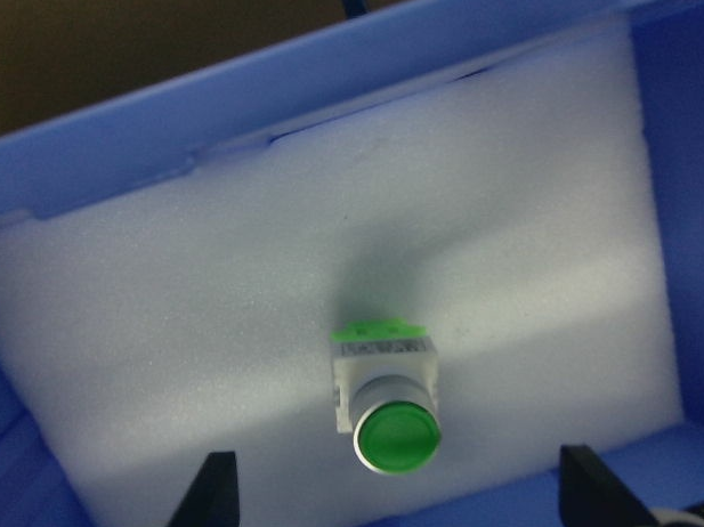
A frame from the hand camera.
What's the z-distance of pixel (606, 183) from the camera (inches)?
It's roughly 11 inches from the lens.
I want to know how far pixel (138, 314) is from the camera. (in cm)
It's 28 centimetres away.
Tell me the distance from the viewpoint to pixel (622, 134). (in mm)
It's about 279 millimetres away.
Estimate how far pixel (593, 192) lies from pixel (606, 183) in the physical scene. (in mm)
Best guess: 8 millimetres.
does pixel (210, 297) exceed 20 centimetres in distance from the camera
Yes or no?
yes
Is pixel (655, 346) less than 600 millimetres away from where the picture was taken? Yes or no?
yes
